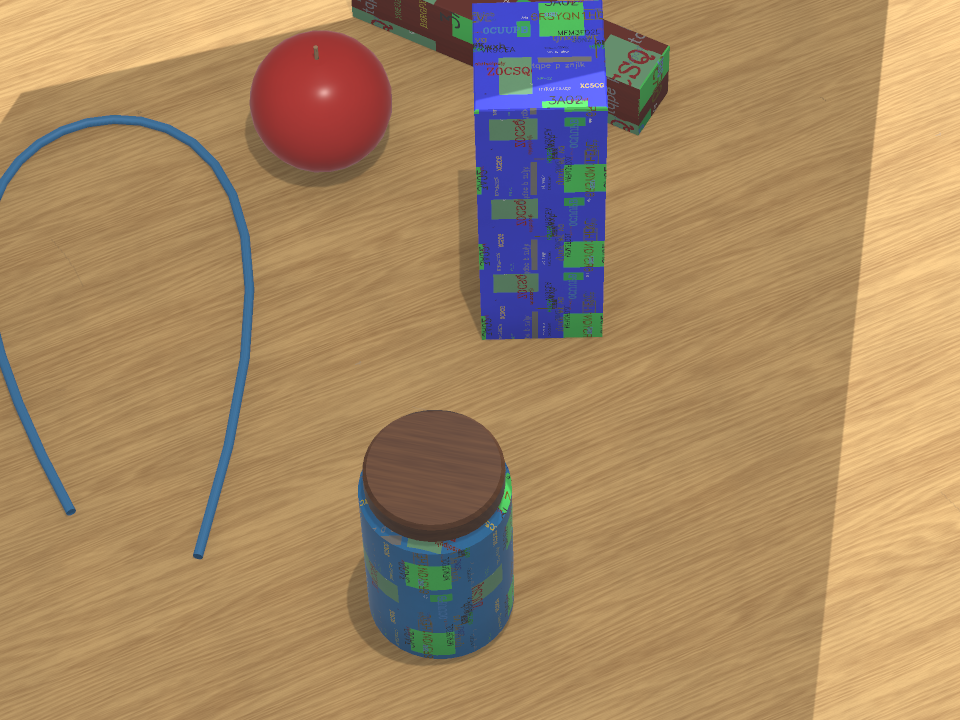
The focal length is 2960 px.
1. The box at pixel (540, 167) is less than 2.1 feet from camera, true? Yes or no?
No.
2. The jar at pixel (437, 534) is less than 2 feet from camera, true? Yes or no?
No.
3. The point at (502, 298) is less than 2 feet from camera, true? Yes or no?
No.
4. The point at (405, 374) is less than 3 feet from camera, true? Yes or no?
No.
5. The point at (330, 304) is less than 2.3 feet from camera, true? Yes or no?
No.
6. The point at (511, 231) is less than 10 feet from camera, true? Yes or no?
Yes.
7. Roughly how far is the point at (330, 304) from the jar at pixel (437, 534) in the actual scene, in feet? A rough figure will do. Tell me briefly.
Roughly 1 foot.
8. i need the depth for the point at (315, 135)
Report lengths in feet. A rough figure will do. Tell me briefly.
The camera is 6 feet from the point at (315, 135).
